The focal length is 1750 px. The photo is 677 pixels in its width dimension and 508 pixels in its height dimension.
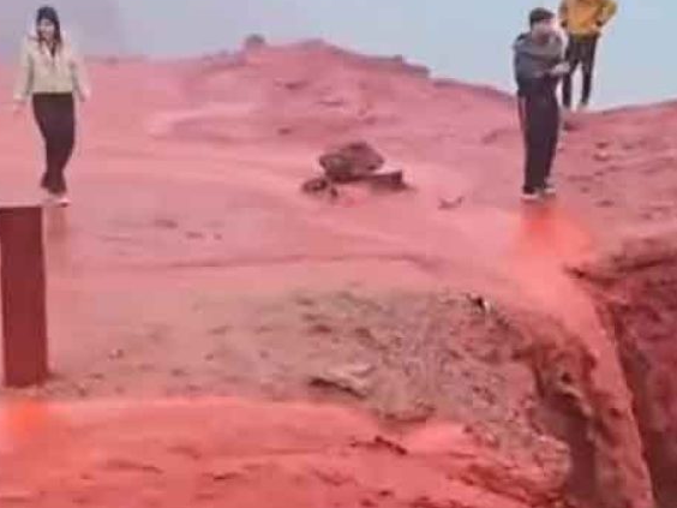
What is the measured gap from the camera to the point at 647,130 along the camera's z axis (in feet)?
55.0

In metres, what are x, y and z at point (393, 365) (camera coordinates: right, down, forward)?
(0.28, 0.57, 8.91)

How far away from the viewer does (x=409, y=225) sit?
499 inches

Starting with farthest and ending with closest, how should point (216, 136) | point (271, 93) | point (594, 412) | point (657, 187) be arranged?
point (271, 93)
point (216, 136)
point (657, 187)
point (594, 412)

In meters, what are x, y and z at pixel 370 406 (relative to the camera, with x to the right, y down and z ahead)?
(0.15, 0.72, 8.25)

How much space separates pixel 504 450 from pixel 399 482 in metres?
0.99

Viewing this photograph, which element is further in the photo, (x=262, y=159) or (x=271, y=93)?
(x=271, y=93)

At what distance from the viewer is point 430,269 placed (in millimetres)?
11077

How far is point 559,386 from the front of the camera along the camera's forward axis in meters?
10.5

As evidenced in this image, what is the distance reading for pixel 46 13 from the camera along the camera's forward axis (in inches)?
464

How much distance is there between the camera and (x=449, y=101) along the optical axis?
67.4 feet

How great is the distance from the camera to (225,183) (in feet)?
47.1

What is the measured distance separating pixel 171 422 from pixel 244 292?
8.09ft

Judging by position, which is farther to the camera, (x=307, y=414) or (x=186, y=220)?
(x=186, y=220)

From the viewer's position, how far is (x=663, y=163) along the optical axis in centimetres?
1492

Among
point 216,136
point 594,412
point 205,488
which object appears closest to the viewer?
point 205,488

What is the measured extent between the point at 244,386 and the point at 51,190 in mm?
5102

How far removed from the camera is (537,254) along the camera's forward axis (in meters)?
12.0

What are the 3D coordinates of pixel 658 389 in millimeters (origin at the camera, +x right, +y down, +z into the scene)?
(2248, 953, 12266)

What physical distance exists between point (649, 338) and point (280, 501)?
5.72m

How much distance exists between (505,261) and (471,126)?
695cm

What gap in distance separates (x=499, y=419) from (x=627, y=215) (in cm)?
490

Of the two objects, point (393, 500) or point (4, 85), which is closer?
point (393, 500)
